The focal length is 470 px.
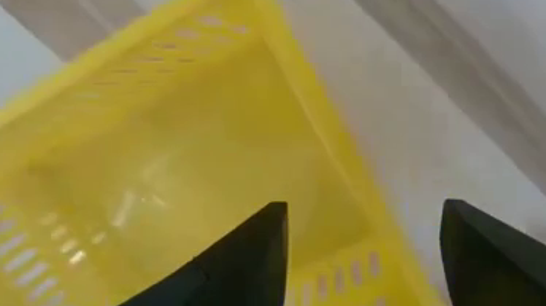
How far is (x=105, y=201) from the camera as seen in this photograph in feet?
0.681

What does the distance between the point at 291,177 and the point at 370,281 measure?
0.050 metres

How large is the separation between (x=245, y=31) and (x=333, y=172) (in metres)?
0.063

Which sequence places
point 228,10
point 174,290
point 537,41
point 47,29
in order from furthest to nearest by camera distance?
point 47,29 → point 537,41 → point 228,10 → point 174,290

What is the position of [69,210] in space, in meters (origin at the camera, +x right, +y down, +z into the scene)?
(-0.085, 0.024, 0.209)

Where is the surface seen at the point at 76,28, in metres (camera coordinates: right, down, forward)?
(-0.074, -0.048, 0.186)

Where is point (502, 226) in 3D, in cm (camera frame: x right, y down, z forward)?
(4.4, 1.4, 8.6)

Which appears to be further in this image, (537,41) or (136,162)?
(136,162)

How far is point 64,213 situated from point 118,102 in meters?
0.059

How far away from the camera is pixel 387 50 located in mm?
165

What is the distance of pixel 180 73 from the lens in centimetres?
17.8

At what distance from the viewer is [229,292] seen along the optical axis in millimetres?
64

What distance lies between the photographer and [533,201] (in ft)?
0.568

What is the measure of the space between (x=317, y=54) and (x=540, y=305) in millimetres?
124

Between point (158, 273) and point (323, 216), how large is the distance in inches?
3.14

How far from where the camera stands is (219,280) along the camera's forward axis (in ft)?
0.219

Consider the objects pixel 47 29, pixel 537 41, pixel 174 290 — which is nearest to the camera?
pixel 174 290

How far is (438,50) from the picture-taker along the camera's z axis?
16.2cm

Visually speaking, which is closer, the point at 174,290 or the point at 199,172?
the point at 174,290

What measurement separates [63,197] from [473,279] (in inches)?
6.89

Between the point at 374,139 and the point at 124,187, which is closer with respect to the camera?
the point at 374,139

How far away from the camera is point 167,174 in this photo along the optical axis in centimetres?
19.8

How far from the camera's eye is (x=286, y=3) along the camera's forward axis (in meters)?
0.167
